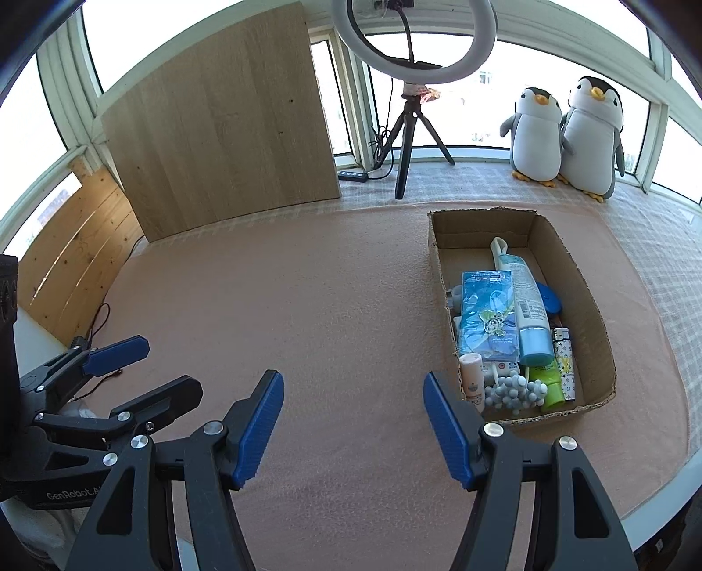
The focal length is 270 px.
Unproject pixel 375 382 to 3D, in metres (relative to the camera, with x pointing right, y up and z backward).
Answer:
(0.024, -0.080, -0.270)

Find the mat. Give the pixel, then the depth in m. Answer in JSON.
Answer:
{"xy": [307, 308], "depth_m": 0.344}

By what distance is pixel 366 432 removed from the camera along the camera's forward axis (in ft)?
0.789

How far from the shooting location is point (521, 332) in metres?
0.218

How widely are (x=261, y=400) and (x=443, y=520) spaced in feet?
0.691

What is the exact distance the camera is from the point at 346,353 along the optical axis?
0.296 m

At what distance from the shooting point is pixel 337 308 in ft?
1.100

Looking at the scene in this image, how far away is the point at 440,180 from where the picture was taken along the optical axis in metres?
0.481

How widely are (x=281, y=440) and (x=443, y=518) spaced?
178 millimetres

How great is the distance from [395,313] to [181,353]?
309 millimetres

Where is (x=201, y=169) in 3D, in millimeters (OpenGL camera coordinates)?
(-314, 281, -448)

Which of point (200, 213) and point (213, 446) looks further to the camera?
point (200, 213)

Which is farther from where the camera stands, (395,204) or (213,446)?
(395,204)

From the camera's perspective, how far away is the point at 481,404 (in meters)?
0.199

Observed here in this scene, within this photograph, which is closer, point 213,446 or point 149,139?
point 213,446

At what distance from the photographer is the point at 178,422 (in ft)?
0.892

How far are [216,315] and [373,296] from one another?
23.1 centimetres

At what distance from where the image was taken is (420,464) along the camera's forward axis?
212mm

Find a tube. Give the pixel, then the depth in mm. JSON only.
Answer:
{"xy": [529, 303], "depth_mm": 231}
